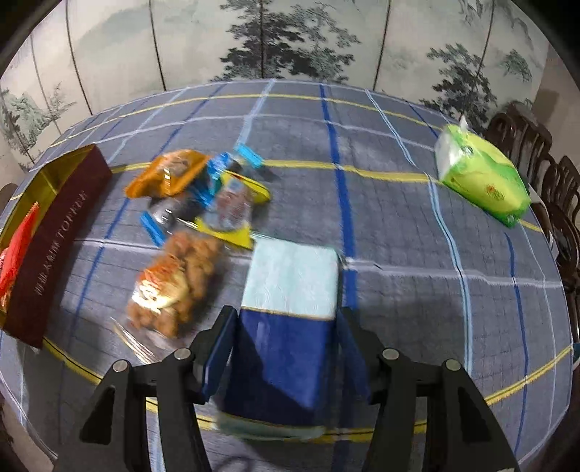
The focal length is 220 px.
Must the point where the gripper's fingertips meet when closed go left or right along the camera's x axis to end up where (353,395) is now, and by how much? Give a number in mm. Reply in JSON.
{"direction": "right", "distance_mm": 37}

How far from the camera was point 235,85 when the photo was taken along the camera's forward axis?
0.36 metres

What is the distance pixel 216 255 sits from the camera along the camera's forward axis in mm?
138

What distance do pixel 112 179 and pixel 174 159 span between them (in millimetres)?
126

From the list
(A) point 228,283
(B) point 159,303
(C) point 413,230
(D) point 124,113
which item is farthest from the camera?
(D) point 124,113

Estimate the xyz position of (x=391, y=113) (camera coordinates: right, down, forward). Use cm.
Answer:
(19.2, -25.0, 31.5)

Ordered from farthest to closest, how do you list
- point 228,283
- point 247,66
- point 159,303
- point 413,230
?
point 247,66
point 413,230
point 228,283
point 159,303

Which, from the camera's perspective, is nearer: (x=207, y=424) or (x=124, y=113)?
(x=207, y=424)

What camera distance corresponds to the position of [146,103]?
14.01 inches

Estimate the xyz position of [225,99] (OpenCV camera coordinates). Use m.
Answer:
(-0.107, -0.268, 0.317)

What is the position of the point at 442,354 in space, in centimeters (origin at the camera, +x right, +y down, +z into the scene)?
(10.7, 7.0, 11.3)

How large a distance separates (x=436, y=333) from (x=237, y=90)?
470 mm

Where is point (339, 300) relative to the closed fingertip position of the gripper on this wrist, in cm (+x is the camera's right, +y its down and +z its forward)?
(3.2, -0.6, 0.6)

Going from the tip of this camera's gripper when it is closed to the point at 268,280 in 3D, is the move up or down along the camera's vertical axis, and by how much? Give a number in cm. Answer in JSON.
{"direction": "up", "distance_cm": 2.0}

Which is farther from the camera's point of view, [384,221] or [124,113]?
[124,113]

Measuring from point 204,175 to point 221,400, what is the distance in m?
0.17

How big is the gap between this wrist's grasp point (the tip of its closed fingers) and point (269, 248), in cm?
4.0

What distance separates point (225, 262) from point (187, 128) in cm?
22.9

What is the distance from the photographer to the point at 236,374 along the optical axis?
92 mm

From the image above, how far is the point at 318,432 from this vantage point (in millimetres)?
78

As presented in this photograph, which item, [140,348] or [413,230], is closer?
[140,348]

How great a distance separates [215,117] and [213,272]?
0.823 feet

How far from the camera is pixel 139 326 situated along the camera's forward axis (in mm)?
110

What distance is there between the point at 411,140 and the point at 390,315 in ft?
0.89

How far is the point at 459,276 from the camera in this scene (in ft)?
0.47

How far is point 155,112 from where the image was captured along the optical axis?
0.31 m

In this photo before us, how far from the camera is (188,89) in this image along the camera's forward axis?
0.38 m
